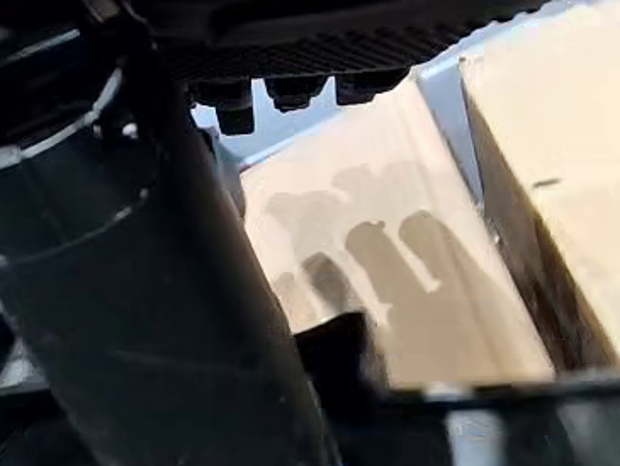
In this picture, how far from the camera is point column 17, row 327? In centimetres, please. 6.6
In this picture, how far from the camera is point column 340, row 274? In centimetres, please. 23.7
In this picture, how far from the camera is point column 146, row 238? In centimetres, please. 6.2
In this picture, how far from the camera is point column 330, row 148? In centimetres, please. 29.6
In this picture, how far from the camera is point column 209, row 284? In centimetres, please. 7.2
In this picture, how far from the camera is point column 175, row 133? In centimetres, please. 6.3
